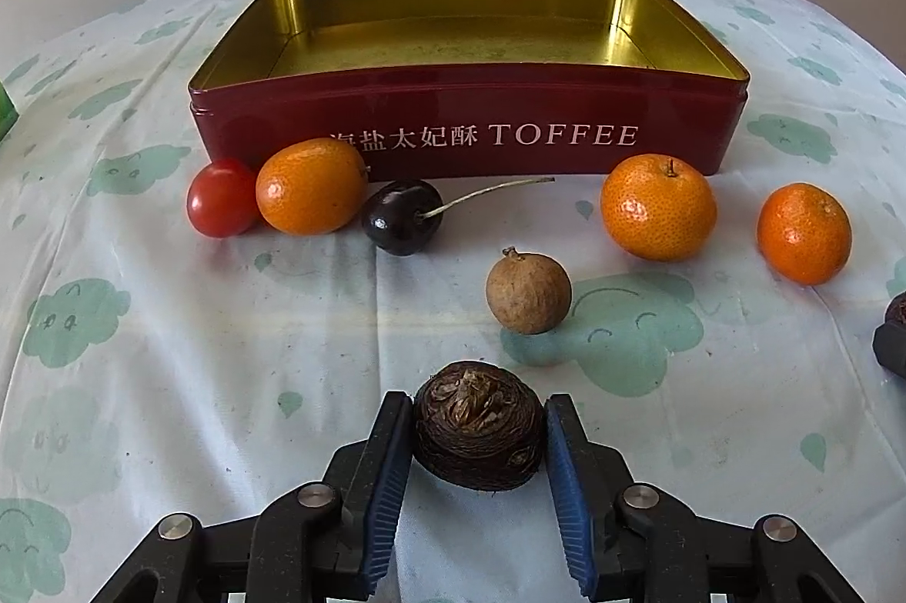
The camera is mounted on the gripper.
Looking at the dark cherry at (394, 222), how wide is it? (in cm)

Something like 2.7 centimeters.

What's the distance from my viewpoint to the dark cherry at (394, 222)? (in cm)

About 14.9 centimeters from the camera.

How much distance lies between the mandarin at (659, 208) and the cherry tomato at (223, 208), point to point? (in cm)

Around 15.2 centimeters.

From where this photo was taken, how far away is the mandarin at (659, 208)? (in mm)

Approximately 145 millimeters.

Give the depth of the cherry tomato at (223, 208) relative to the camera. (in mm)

Depth: 153 millimeters.

